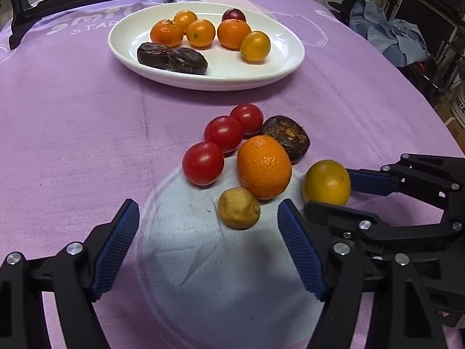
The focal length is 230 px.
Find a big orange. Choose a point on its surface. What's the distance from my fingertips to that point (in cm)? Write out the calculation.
Where the fingertips would meet: at (207, 204), depth ≈ 13.1 cm
Big orange: at (263, 164), depth ≈ 14.0 cm
Ahead = object depth - fingertip depth = 14.0 - 13.1 = 0.9 cm
Right of the fingertips ≈ 3.5 cm
Down from the fingertips ≈ -2.3 cm
Total distance = √(ahead² + right² + down²) = √(0.9² + 3.5² + (-2.3)²) = 4.3 cm
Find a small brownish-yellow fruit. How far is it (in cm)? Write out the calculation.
Pixel: (239, 209)
Opposite edges: (217, 208), (260, 208)
Span in the image = 260 - 217 = 43 px
Real span ≈ 2.7 cm
Distance = focal length · real span / span in the image = 230 · 2.7 / 43 = 14.4 cm
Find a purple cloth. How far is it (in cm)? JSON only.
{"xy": [46, 133], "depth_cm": 18.2}
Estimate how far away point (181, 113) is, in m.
0.211
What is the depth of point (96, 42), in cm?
28.6
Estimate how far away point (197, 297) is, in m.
0.117
